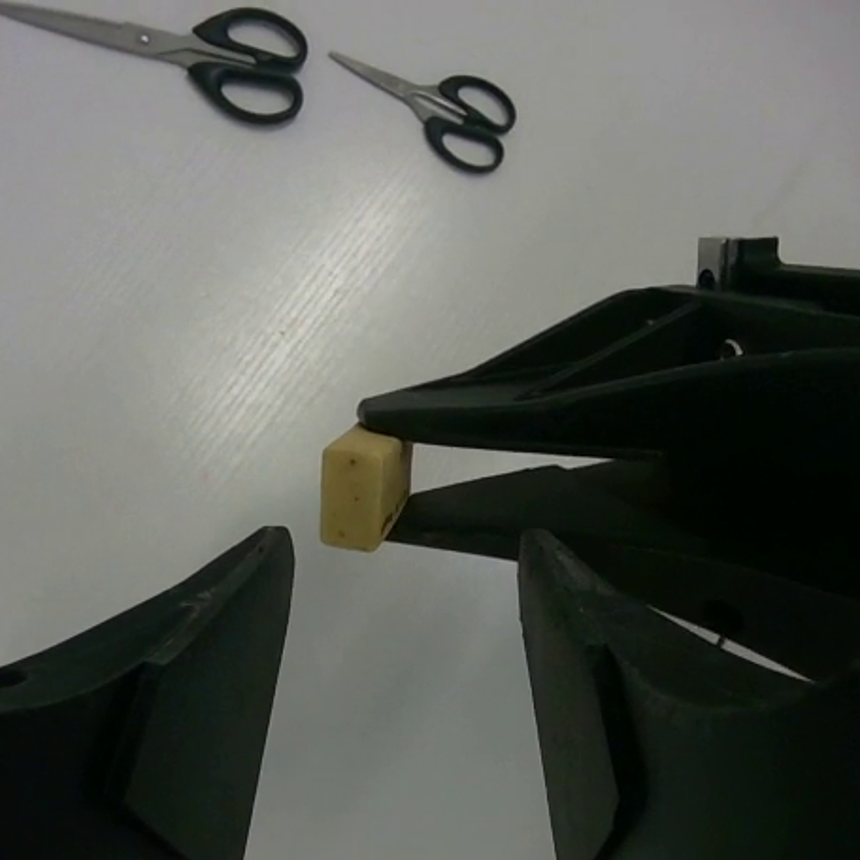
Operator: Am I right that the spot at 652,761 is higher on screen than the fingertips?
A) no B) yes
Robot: A
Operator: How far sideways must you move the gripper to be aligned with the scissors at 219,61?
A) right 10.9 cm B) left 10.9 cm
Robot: B
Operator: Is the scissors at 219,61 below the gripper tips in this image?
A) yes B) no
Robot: B
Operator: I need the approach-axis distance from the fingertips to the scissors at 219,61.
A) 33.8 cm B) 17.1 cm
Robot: A
